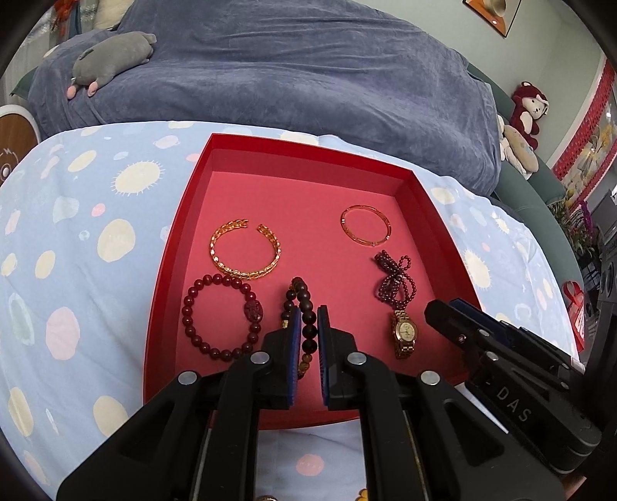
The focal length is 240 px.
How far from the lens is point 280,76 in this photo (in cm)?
68.2

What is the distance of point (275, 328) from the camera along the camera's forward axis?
0.540 feet

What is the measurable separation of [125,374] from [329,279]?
0.181 metres

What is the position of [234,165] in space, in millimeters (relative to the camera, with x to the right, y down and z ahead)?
(-82, -94, 241)

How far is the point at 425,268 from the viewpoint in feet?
0.782

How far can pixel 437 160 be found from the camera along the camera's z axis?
0.820 m

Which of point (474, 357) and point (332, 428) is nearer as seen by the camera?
point (474, 357)

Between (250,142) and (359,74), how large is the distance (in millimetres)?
955

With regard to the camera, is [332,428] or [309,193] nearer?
[332,428]

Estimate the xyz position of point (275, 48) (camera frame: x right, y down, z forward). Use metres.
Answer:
(-0.147, -0.887, 0.754)

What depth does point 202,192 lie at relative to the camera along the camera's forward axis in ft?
0.677

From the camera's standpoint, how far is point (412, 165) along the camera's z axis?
402 mm

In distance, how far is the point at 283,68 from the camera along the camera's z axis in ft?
2.421

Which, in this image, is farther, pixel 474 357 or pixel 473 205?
pixel 473 205

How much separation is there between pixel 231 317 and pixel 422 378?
0.442 ft

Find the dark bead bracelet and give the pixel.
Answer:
(303, 308)

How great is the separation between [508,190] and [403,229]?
3.716 feet

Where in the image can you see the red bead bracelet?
(222, 314)

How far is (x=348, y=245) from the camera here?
0.755ft
